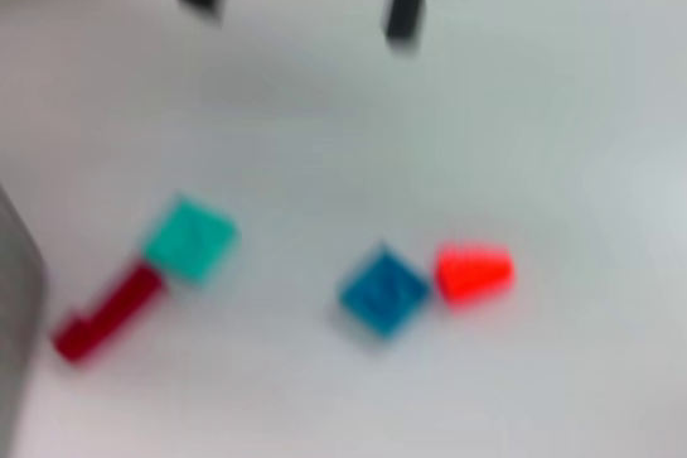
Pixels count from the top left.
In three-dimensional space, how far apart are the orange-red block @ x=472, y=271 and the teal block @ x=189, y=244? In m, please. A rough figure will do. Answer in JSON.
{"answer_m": 0.12}
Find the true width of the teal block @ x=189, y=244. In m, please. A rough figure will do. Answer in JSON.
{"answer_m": 0.03}
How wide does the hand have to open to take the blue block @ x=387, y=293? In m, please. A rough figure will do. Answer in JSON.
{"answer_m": 0.03}
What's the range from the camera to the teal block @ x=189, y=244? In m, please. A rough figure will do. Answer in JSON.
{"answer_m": 0.33}
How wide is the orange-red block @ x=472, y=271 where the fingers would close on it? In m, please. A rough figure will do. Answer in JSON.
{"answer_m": 0.03}
